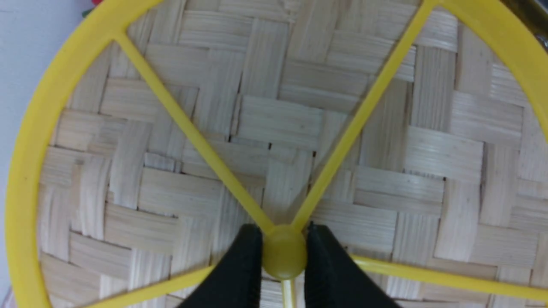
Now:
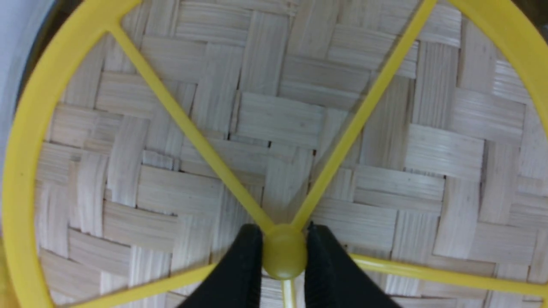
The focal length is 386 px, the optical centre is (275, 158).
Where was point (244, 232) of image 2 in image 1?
on the gripper
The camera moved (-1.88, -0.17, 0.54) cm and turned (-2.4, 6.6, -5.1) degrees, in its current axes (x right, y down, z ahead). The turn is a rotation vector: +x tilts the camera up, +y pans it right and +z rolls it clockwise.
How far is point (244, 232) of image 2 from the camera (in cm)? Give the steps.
Match in image 1: it moves with the camera, so can't triangulate
Depth by eye: about 10.8 cm
